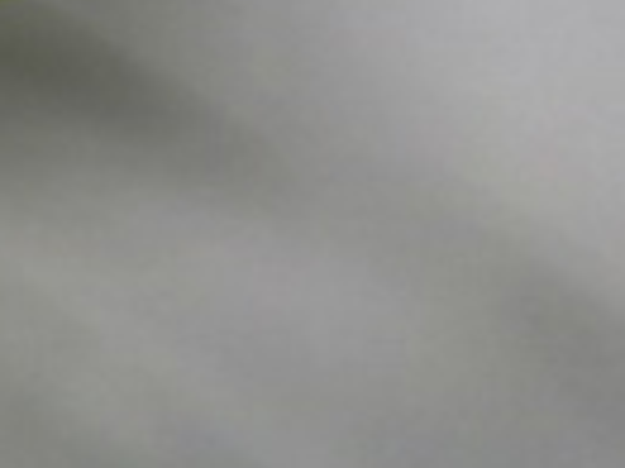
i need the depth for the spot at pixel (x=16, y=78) The spot at pixel (x=16, y=78) sits about 18.7 centimetres away.
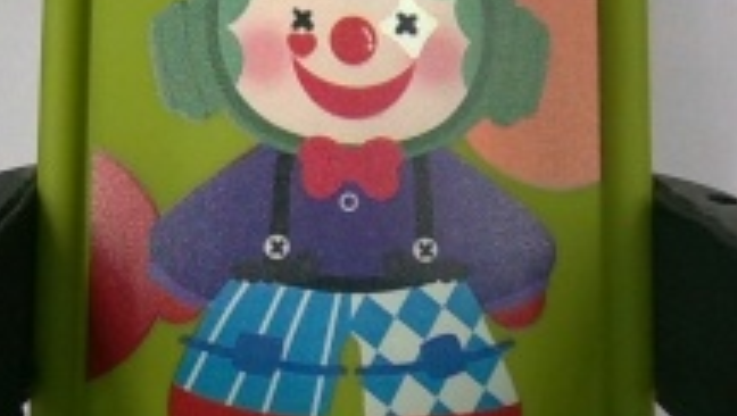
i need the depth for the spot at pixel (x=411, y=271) The spot at pixel (x=411, y=271) sits about 8.0 centimetres away.
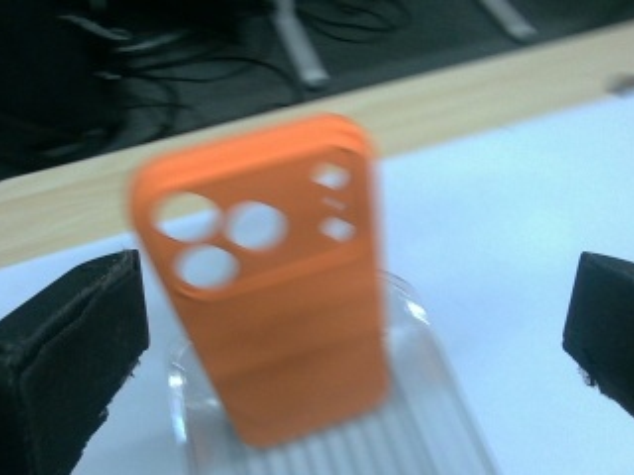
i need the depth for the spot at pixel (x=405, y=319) The spot at pixel (x=405, y=319) sits about 24.7 centimetres away.
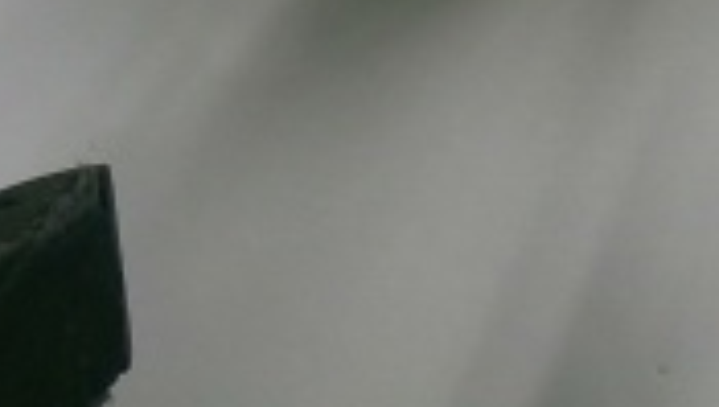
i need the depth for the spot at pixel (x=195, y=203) The spot at pixel (x=195, y=203) sits about 19.0 centimetres away.
